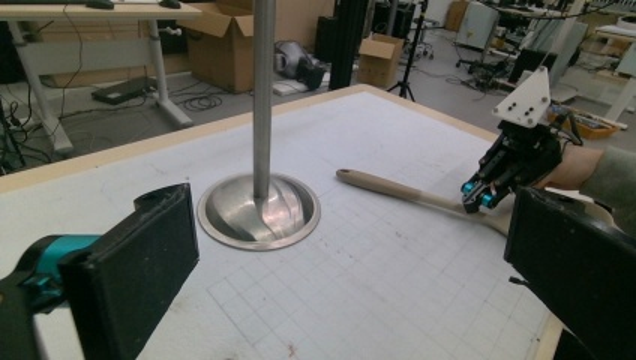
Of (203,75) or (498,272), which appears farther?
(203,75)

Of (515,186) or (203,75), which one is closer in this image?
(515,186)

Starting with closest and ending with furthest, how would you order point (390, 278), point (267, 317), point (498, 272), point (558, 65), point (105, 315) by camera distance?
point (105, 315) < point (267, 317) < point (390, 278) < point (498, 272) < point (558, 65)

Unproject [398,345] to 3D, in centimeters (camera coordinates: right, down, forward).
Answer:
(6.9, 14.3, 27.9)

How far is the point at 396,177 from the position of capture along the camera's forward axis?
50.6 centimetres

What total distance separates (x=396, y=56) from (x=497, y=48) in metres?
1.949

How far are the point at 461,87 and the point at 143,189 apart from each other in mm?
3402

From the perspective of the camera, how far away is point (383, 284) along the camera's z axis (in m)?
0.331

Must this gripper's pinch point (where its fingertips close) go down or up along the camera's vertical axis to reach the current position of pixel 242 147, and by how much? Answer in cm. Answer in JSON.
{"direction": "up", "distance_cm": 6.0}

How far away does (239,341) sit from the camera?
266mm

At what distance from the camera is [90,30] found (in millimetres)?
1884

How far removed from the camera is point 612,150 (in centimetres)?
40.0

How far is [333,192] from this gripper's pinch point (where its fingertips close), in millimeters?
338

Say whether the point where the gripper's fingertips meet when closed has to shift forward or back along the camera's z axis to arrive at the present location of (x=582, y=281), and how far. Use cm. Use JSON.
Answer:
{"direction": "back", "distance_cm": 4.7}

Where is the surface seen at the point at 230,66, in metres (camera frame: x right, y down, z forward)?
(-0.622, -0.801, 2.294)

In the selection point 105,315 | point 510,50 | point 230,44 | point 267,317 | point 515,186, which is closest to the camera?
point 105,315

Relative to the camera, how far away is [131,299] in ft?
0.202

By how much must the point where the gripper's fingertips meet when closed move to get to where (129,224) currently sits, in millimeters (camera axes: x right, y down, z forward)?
(-48, 2, -48)

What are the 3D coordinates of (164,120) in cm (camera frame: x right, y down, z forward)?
(-91.9, -35.5, 193.7)

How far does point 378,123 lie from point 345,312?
45.3 centimetres

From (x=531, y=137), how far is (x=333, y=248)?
263 mm

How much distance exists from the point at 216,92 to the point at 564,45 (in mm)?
3235

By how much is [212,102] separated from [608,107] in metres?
3.919

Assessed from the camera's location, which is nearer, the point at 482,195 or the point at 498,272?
the point at 498,272

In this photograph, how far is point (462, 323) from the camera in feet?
0.999

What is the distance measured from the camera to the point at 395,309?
1.012 feet

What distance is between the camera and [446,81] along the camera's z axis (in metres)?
3.341
